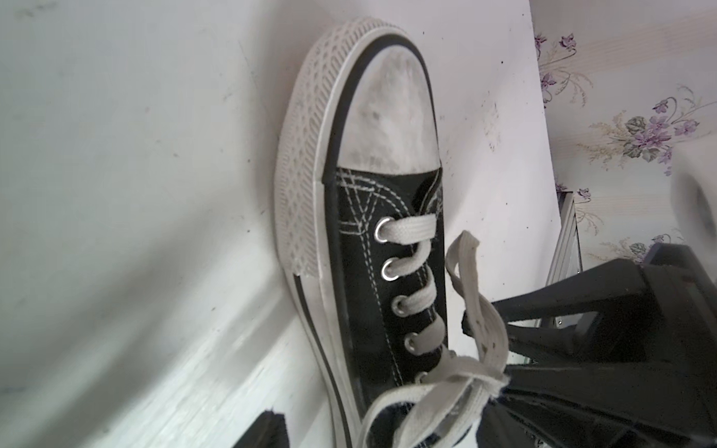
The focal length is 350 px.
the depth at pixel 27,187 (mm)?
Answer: Approx. 84 mm
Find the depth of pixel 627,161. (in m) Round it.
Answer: Approx. 0.49 m
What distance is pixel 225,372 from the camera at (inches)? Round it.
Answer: Approx. 5 in
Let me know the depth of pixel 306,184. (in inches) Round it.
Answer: Approx. 4 in
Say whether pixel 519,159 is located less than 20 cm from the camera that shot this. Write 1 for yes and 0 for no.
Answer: 0
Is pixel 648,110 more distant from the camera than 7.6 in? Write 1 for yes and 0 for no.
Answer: 1
